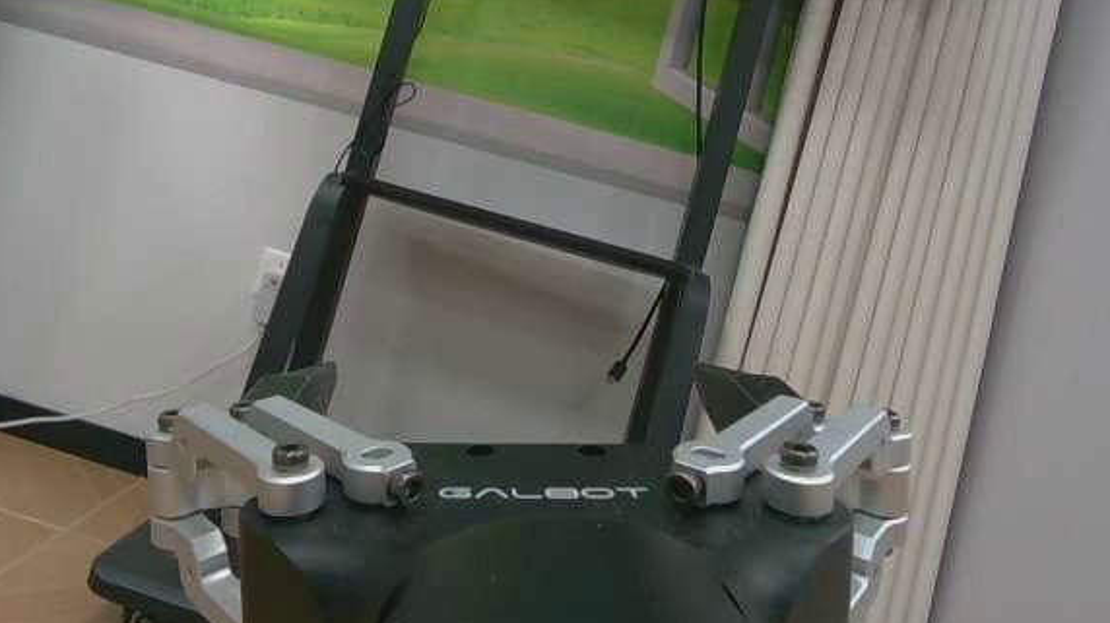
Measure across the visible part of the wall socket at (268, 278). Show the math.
Physical size ≈ 12.3 cm
Edges: (255, 319), (278, 249)
Apparent size = √((278 - 255)² + (319 - 249)²) = 74 px
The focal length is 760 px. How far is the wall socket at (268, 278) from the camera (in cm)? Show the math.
Depth = focal length · physical size / apparent size = 760 · 12.3 / 74 = 126.3 cm
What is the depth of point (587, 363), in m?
1.268
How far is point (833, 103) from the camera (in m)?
1.131
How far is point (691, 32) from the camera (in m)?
1.286
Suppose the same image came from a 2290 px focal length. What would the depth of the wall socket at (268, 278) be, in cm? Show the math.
Depth = focal length · physical size / apparent size = 2290 · 12.3 / 74 = 380.6 cm
